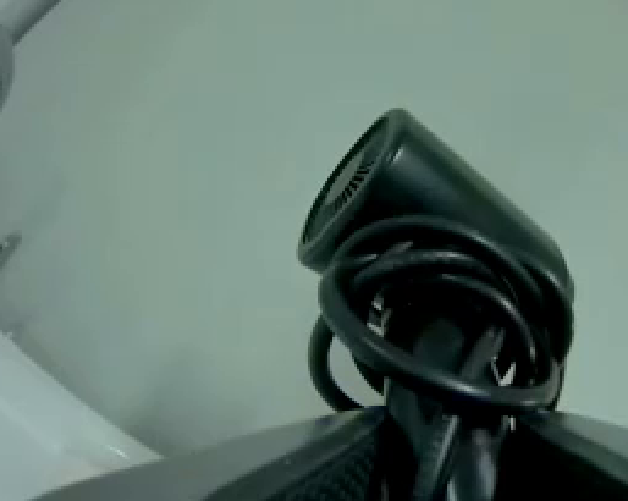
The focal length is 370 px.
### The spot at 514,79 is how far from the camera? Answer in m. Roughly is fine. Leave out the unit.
0.53

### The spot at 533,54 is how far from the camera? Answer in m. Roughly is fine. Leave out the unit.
0.53

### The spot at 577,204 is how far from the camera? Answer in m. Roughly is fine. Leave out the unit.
0.55

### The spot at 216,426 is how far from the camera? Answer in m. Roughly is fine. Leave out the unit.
0.50

